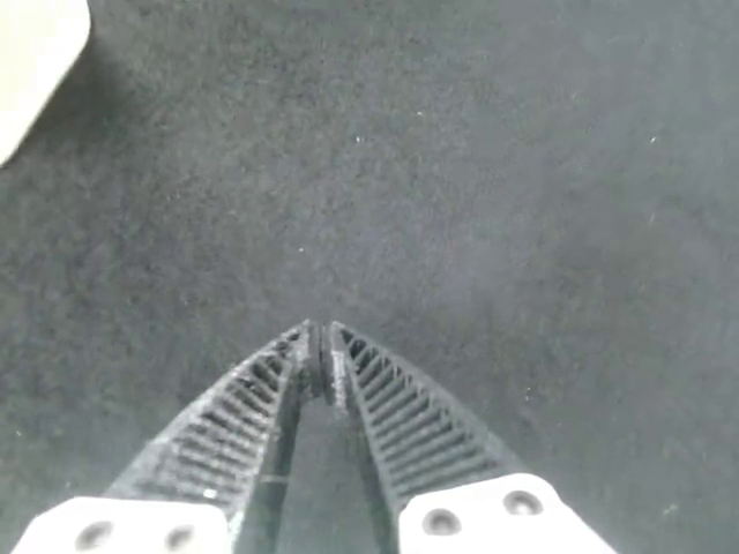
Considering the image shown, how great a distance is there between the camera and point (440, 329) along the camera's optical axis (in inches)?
6.89

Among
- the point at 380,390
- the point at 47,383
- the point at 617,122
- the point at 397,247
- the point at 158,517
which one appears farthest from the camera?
the point at 617,122

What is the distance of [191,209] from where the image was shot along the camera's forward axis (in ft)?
0.522

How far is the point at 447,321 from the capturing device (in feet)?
0.578

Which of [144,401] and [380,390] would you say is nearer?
[380,390]

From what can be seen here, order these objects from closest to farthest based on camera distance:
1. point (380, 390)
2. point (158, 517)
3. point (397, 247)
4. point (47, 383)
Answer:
point (158, 517)
point (380, 390)
point (47, 383)
point (397, 247)

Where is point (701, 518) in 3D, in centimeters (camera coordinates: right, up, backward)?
(12.4, -9.1, -19.1)

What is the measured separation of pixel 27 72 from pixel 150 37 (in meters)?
0.037

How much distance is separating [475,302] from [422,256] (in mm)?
25

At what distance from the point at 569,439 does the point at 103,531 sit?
155mm

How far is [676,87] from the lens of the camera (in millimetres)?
216

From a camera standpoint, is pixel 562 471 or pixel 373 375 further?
pixel 562 471

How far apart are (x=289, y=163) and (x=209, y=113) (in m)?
0.029

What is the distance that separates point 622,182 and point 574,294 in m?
0.050

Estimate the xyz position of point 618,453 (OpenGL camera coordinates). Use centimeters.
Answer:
(9.0, -6.5, -18.6)

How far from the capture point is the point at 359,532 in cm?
15.7

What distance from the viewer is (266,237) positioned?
164mm

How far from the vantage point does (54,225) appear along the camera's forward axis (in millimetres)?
149

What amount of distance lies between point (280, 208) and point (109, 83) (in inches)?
2.45

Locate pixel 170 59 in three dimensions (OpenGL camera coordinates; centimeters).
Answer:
(-6.0, 6.5, -16.4)

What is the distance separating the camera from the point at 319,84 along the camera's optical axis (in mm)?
175

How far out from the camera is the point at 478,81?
192mm

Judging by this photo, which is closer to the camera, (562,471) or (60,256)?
(60,256)
